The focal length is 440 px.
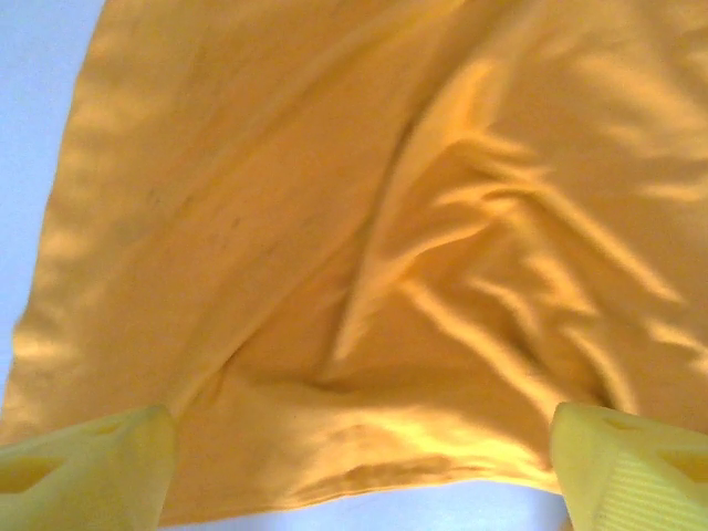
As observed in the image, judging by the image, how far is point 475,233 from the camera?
9.69 inches

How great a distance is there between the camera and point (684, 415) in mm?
253

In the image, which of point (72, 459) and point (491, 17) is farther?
point (491, 17)

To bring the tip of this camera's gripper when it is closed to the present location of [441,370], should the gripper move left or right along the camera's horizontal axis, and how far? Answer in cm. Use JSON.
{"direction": "right", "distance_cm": 4.7}

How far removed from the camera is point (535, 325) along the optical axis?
249mm

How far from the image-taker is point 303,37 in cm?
24.4

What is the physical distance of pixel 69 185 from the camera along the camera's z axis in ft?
0.773

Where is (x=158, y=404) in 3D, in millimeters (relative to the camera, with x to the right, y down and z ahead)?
(-106, 76, 234)

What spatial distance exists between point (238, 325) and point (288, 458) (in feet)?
0.256

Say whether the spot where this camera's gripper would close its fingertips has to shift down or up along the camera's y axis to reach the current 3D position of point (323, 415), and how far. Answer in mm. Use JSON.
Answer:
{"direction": "down", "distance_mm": 48}

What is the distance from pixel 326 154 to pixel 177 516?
214mm

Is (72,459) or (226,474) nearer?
(72,459)

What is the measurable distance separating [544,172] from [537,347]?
10.2 cm

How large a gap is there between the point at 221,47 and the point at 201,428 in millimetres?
211

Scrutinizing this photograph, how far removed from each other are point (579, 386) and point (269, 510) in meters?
0.188

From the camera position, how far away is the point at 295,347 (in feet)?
0.783

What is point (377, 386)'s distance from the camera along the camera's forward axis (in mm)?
240

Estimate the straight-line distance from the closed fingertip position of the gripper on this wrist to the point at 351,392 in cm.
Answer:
15.0

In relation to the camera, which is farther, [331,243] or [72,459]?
[331,243]

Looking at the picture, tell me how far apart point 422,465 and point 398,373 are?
5.4cm

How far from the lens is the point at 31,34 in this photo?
0.236 metres

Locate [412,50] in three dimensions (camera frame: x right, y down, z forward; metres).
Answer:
(0.033, -0.122, 0.246)

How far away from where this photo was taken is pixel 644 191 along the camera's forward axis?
25.5 centimetres

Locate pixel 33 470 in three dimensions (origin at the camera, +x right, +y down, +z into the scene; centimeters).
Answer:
(-5.4, 3.5, 7.3)

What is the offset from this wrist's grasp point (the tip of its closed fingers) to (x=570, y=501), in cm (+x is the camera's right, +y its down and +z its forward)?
(4.1, 1.2, -0.8)
